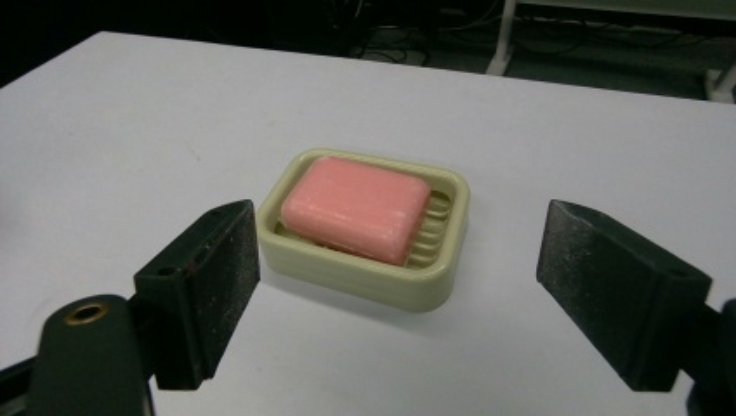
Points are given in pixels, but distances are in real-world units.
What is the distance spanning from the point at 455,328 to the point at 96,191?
30.4 centimetres

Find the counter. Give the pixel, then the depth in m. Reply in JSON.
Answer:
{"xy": [131, 130], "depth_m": 0.362}

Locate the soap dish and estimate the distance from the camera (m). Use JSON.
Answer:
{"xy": [365, 267], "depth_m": 0.200}

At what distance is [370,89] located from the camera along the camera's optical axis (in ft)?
1.20

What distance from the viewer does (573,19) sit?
1784mm

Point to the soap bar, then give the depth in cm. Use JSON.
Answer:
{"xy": [354, 208], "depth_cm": 21.0}

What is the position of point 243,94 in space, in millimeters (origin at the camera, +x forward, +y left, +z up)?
(384, 126, 115)

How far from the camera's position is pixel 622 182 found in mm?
260

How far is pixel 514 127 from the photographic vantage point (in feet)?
1.01

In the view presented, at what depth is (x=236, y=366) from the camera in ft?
0.67

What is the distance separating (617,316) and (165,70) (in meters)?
0.49

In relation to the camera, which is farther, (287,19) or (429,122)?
(287,19)

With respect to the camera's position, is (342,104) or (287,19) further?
(287,19)

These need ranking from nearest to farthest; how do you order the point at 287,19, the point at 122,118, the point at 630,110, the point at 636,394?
the point at 636,394 < the point at 630,110 < the point at 122,118 < the point at 287,19

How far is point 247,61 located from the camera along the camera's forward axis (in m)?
0.43

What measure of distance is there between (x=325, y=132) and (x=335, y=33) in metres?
1.56

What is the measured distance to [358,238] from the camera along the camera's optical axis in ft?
0.67

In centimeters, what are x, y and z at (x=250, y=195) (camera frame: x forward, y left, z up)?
(28.9, 8.9, 1.0)

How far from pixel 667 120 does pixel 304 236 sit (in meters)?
0.30

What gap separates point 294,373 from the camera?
20.0cm
